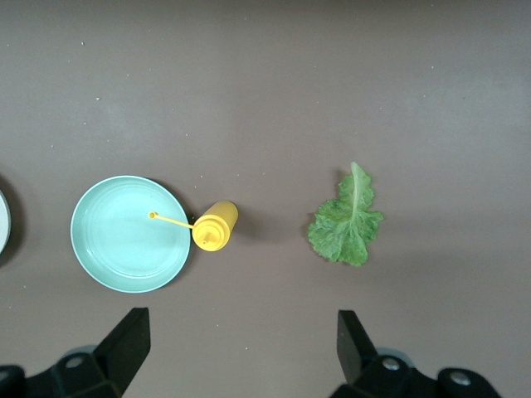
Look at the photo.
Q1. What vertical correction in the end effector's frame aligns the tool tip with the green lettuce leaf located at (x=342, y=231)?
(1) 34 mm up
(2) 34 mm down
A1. 2

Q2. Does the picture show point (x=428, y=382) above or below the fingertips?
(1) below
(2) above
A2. 1

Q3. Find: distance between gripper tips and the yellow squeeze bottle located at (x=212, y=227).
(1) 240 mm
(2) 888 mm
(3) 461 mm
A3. 1

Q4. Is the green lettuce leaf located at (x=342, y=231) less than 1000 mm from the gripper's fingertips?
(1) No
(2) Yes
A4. 2

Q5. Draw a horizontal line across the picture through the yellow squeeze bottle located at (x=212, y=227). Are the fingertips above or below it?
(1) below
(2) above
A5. 1

